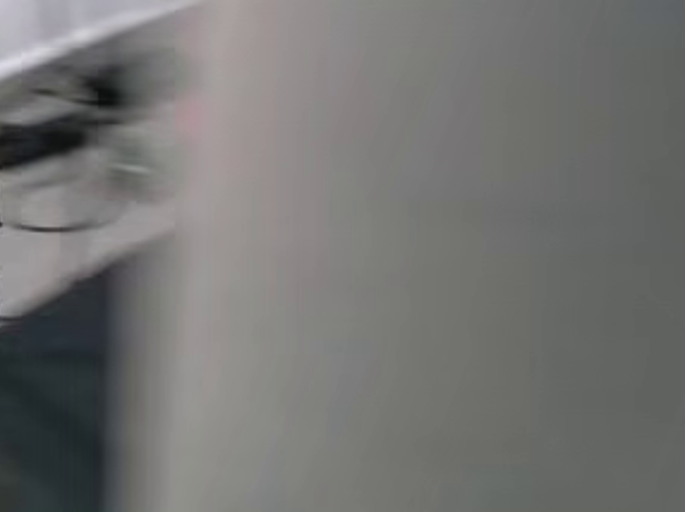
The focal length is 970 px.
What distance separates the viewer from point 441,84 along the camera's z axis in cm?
10.2

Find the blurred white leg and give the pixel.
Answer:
(535, 163)

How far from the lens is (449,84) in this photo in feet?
0.333

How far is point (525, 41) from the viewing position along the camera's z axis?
0.099m

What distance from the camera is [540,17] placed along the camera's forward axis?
0.321 feet
